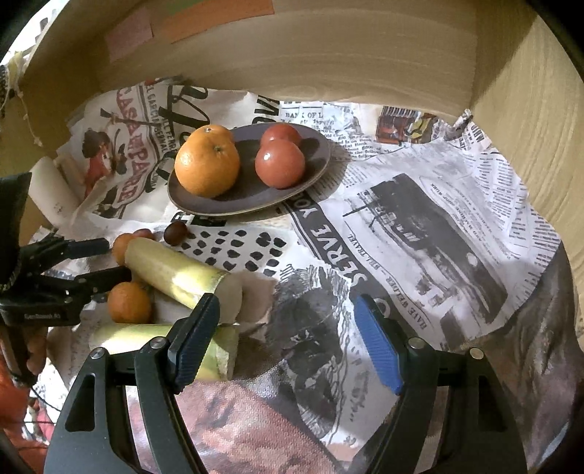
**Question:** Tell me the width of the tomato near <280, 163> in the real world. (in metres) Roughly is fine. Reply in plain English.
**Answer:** About 0.05 m.

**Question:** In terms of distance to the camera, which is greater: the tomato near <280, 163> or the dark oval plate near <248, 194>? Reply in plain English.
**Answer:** The dark oval plate, by depth.

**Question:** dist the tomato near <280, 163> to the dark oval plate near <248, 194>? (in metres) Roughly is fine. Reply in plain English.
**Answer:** I'd say 0.05 m.

